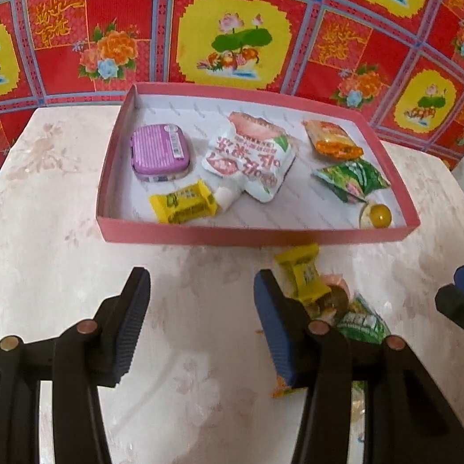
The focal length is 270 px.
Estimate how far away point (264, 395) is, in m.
0.137
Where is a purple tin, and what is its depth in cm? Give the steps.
Position in the image: (159, 153)
Opposite edges: (131, 154), (189, 151)
Size in pixels = sqrt((189 - 131)^2 + (154 - 151)^2) = 58 px
True size ≈ 4.8 cm
Distance from the camera = focal length * true size / size in pixels = 270 * 4.8 / 58 = 22.3 cm
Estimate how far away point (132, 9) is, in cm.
20.0
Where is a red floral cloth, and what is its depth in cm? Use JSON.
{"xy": [132, 18], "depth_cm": 20.8}
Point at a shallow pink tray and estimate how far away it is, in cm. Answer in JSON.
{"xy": [255, 235], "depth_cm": 18.1}
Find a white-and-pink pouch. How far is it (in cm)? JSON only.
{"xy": [249, 164], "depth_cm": 21.3}
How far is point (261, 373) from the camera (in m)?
0.145
